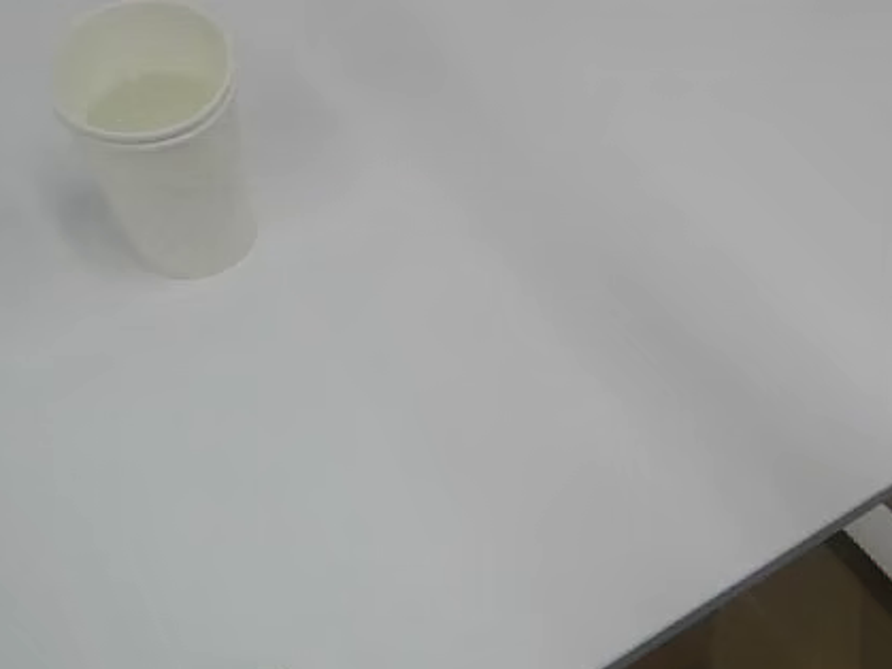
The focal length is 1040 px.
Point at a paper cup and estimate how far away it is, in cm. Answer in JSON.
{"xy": [143, 64], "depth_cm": 42.0}
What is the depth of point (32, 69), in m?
0.50
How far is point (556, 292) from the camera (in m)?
0.44
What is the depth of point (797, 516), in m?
0.39
